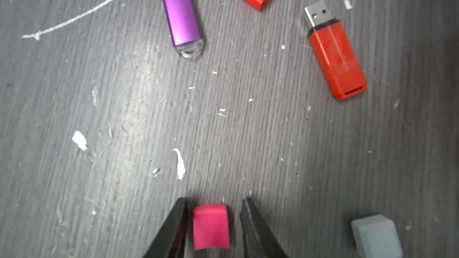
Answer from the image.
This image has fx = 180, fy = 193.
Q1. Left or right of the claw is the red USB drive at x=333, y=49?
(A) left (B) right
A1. (B) right

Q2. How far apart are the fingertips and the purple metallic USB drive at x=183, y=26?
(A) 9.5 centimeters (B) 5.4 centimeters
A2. (A) 9.5 centimeters

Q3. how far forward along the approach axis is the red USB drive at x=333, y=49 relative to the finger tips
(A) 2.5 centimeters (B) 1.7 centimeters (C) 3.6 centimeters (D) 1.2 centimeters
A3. (C) 3.6 centimeters

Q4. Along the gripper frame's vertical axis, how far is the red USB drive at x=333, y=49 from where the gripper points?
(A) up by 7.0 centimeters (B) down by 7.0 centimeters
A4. (A) up by 7.0 centimeters

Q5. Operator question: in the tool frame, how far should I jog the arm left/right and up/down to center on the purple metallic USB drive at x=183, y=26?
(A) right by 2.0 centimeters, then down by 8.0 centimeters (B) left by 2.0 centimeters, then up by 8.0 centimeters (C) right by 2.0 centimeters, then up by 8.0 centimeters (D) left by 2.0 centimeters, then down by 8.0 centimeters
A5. (B) left by 2.0 centimeters, then up by 8.0 centimeters

